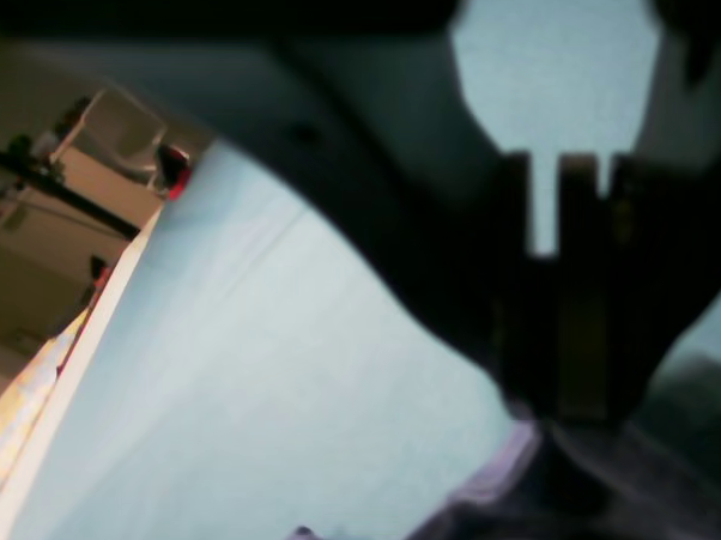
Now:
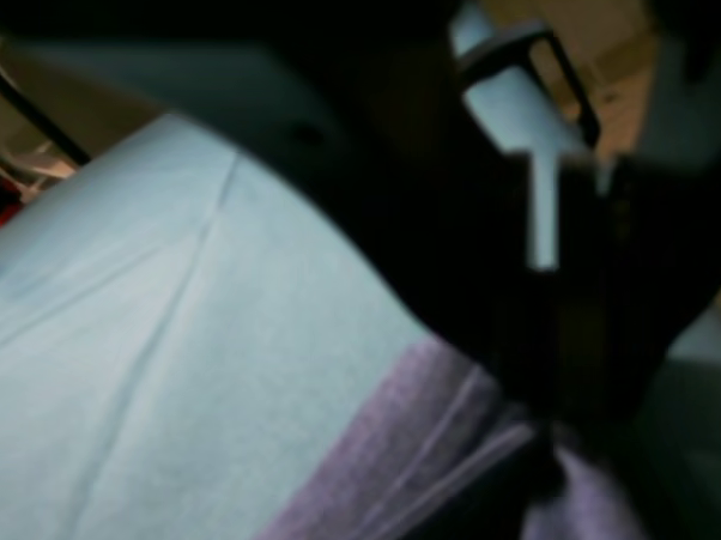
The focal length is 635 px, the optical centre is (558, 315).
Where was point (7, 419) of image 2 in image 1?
[347, 271]
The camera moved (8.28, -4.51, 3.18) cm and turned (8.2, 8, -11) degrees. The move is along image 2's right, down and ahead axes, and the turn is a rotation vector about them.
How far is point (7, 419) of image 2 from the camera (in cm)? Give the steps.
In image 1: (347, 271)
Lens distortion: too large to triangulate
Depth by eye ≈ 27.2 cm
